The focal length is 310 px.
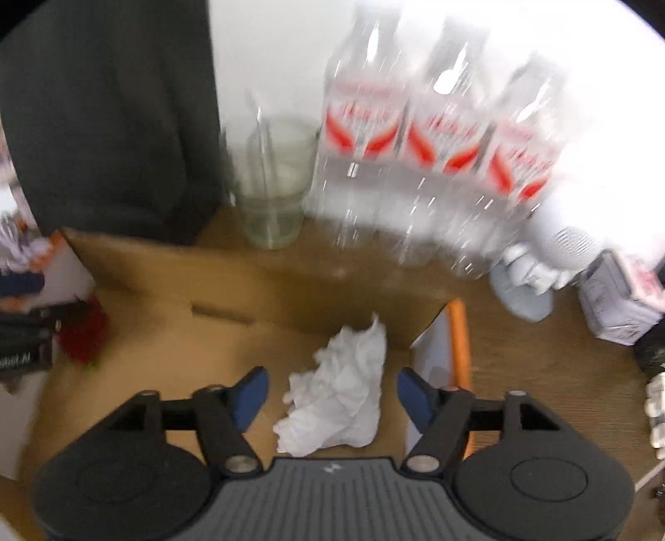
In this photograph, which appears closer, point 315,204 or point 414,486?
point 414,486

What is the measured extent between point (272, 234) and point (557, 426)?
266mm

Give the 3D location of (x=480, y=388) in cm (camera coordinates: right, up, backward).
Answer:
(11.7, -7.1, -22.1)

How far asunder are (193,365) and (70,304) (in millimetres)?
129

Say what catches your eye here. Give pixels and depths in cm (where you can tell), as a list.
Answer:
- small white carton (614, 300)
- crumpled white tissue (341, 395): 17.7 cm

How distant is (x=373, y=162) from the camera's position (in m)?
0.214

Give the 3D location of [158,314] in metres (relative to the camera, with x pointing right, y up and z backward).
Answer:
(-0.152, -0.012, -0.236)

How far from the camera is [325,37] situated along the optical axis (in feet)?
0.585

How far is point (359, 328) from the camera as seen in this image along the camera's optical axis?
21.2 cm

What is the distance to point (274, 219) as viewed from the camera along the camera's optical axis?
270 mm

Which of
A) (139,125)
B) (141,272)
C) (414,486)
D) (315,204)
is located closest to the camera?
(414,486)

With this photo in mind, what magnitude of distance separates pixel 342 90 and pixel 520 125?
13.2 cm

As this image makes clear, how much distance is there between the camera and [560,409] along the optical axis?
0.211 meters

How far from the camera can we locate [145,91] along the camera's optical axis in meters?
0.150

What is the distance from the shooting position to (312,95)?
0.740 feet

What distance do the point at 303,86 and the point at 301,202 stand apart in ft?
0.355

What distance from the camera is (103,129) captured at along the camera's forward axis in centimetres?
15.4

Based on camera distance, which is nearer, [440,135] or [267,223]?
[440,135]
